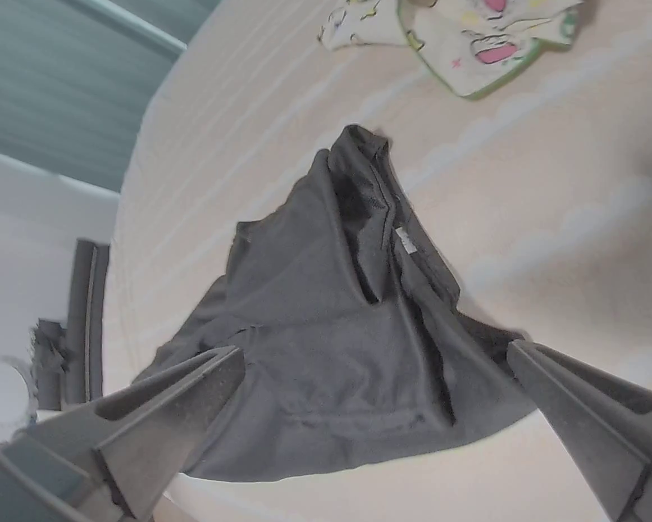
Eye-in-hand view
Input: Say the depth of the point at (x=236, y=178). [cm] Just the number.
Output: 35.7
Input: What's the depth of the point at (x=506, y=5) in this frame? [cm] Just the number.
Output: 12.2
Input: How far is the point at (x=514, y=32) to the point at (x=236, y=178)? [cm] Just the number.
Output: 33.3
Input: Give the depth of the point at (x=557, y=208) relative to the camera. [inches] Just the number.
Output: 4.7
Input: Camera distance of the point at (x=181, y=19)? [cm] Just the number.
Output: 108.7
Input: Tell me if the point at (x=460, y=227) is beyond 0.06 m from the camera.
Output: Yes
